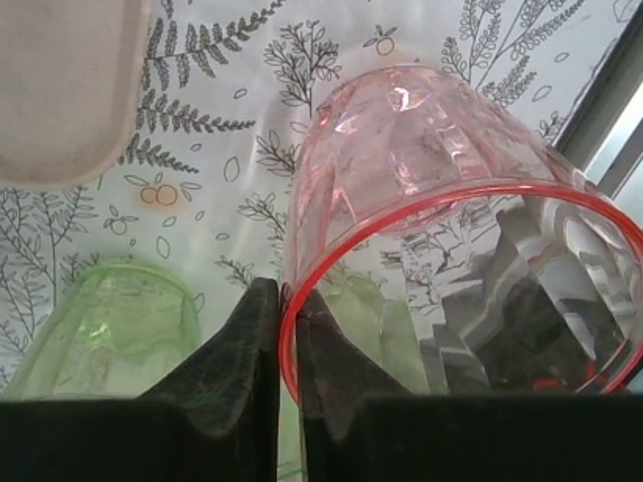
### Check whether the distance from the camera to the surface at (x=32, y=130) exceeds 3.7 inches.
yes

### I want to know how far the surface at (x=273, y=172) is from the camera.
8.7 inches

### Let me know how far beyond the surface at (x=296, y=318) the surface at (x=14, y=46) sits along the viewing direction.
2.5 inches

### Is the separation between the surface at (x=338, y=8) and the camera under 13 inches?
yes

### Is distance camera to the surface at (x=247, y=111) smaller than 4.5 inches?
no

